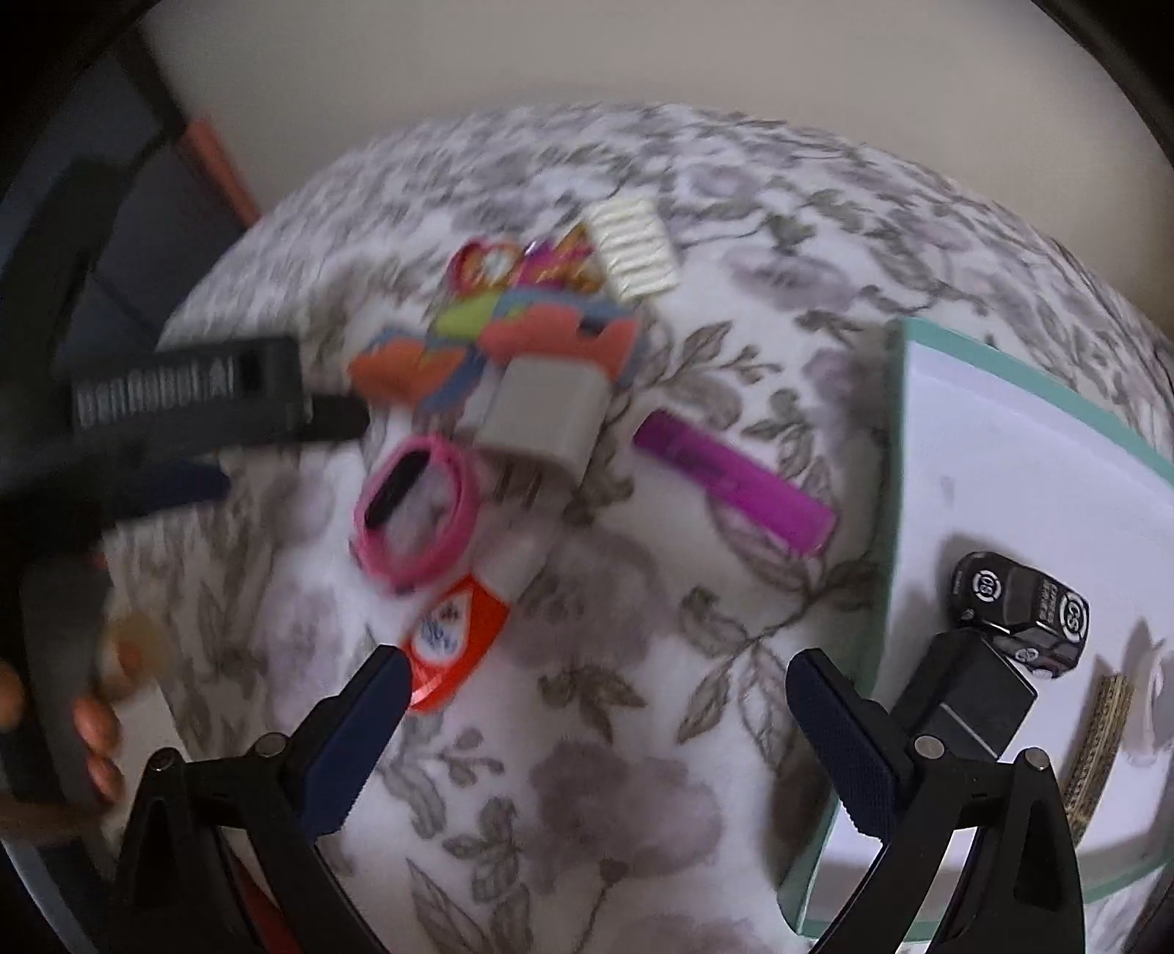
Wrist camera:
1. Ranking the purple stick at <734, 481> and the teal-rimmed tray at <899, 468> by distance from the camera, which comes out farther?
(A) the purple stick
(B) the teal-rimmed tray
(A) the purple stick
2. Do you know how wide the purple stick at <734, 481> is?
(A) 40 mm
(B) 21 mm
(C) 76 mm
(B) 21 mm
